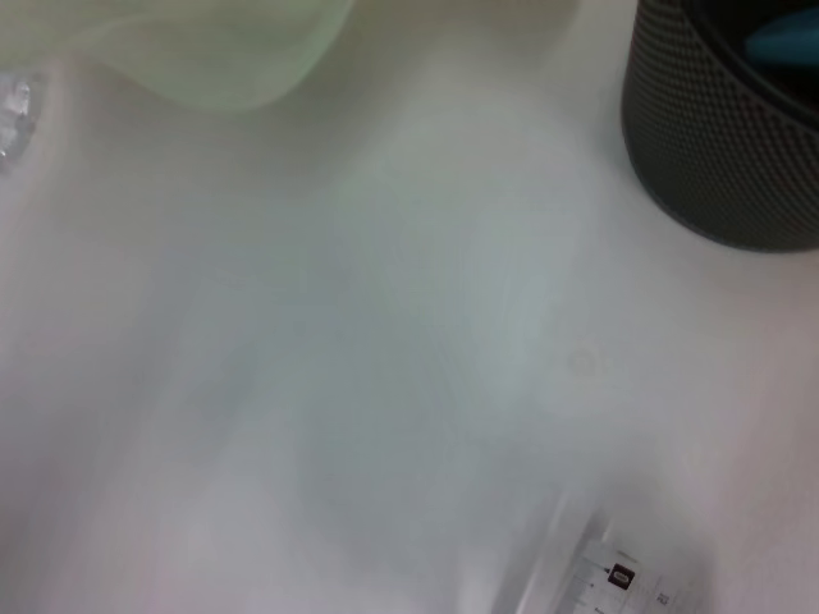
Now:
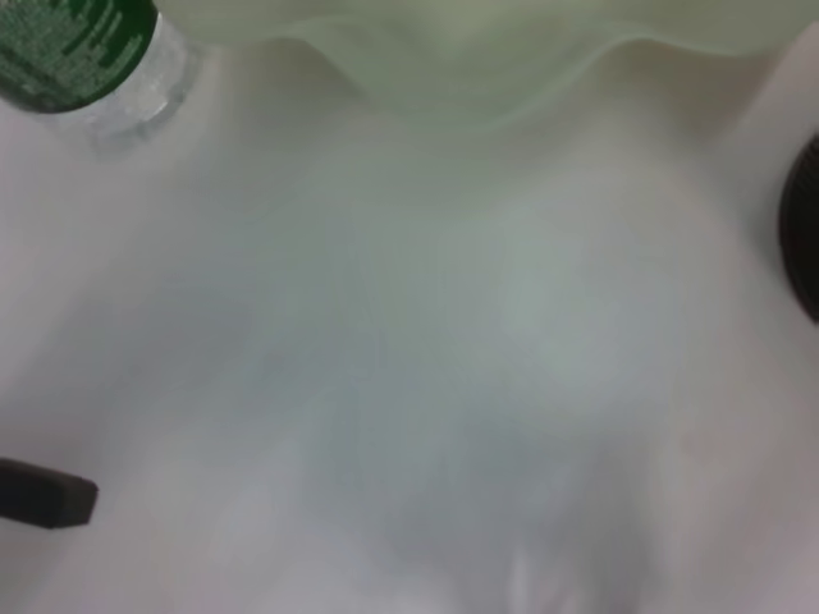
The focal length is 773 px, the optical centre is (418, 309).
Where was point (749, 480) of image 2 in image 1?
[638, 390]
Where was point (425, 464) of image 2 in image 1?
[328, 437]
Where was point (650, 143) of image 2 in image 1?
[487, 73]
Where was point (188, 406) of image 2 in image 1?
[96, 424]
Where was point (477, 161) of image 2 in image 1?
[324, 127]
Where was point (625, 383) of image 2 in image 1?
[503, 318]
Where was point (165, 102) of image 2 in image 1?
[14, 133]
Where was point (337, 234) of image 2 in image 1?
[203, 228]
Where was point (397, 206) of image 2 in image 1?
[255, 188]
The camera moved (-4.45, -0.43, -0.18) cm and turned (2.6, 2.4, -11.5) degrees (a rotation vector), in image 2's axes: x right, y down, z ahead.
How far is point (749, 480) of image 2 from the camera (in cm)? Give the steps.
Match in image 1: (638, 390)
Lens distortion: small
Corrected for the turn = (638, 390) rotated by (-2.6, -2.4, 11.5) degrees = (581, 463)
Disparity in x = 581 - 749 = -168 px
Pixels from centre = 581 - 418 = 163 px
Depth = (focal length × move right - pixels from centre × move ahead) / disparity = (773 × (-4.45) - 163 × (-0.18)) / (-168) = (-3439.85 - (-29.34)) / (-168) = -3410.51 / (-168) = 20.3 cm
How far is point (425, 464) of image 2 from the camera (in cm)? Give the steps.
Match in image 1: (328, 437)
Lens distortion: small
Corrected for the turn = (328, 437) rotated by (-2.6, -2.4, 11.5) degrees = (267, 450)
Disparity in x = 267 - 425 = -158 px
Pixels from centre = 267 - 418 = -151 px
Depth = (focal length × move right - pixels from centre × move ahead) / disparity = (773 × (-4.45) - (-151) × (-0.18)) / (-158) = (-3439.85 - 27.18) / (-158) = -3467.03 / (-158) = 21.9 cm
